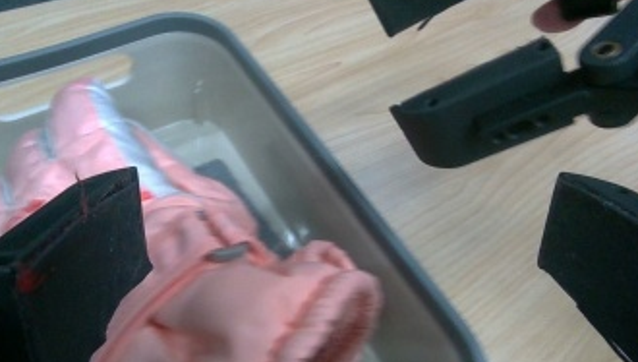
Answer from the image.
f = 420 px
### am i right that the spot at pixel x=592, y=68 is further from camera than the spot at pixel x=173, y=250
no

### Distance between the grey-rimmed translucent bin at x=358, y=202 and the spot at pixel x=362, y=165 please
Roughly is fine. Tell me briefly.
12 cm

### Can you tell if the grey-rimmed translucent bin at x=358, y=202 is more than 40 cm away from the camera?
no

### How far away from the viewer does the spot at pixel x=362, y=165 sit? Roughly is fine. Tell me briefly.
Maybe 32 cm.

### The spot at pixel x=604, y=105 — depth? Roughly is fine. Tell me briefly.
10 cm from the camera.

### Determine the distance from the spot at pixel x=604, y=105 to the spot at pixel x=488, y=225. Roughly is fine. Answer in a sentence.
They're about 21 cm apart.

